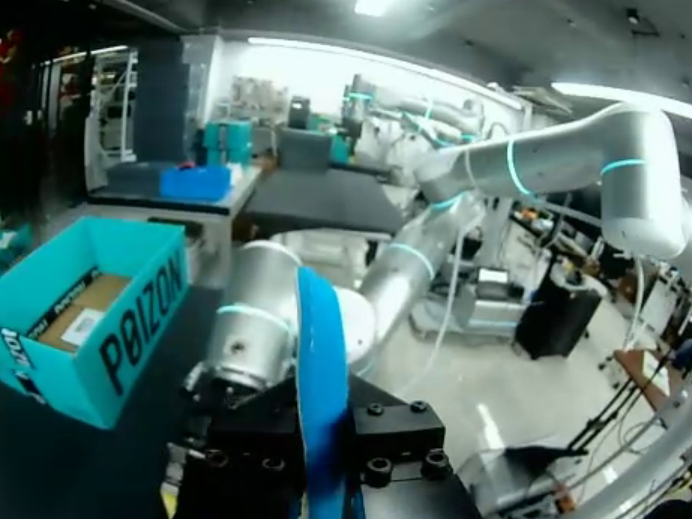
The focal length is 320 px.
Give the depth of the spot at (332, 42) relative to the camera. 4.14 m
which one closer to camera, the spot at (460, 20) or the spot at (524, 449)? the spot at (524, 449)
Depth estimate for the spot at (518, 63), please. 3.91 m
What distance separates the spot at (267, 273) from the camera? 0.40 m
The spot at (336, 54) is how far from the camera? 4.31 m
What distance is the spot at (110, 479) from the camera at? 0.25 m
